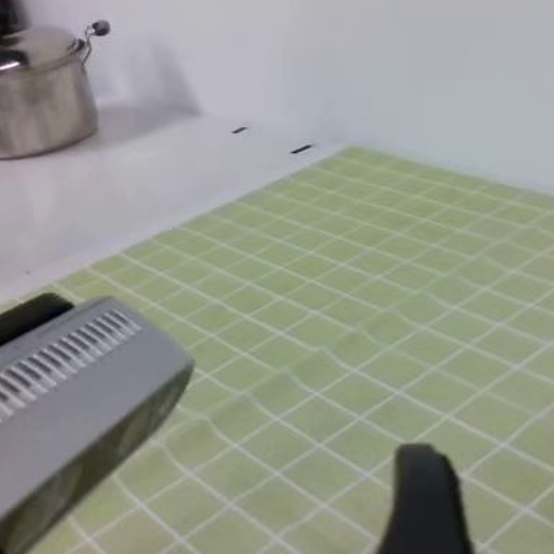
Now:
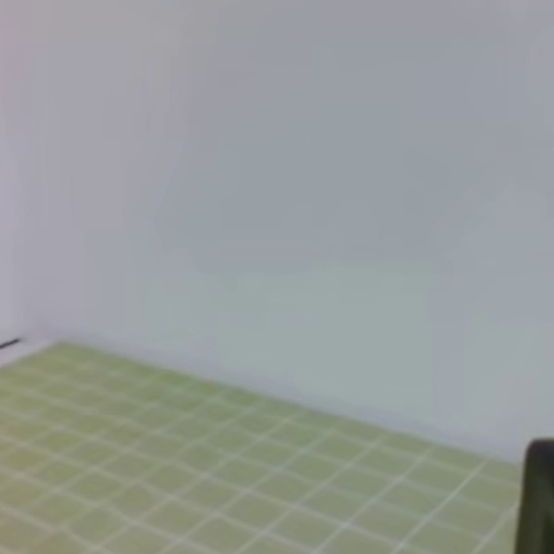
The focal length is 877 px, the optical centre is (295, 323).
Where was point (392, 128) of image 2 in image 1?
out of view
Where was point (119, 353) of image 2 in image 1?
[410, 158]
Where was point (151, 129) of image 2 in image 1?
out of view
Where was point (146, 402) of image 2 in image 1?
[445, 204]
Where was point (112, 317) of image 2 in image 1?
[405, 122]
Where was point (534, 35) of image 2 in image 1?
out of view
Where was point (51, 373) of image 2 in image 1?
[349, 176]
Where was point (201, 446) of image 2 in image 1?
[507, 244]
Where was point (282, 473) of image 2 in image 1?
out of view
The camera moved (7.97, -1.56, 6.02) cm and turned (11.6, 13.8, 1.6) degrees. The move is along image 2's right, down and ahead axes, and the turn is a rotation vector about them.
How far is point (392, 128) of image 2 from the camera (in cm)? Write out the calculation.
In image 1: out of view, so can't triangulate
Depth ≈ 70.9 cm
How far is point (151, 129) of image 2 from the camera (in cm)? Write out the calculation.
In image 1: out of view, so can't triangulate
Depth ≈ 87.7 cm
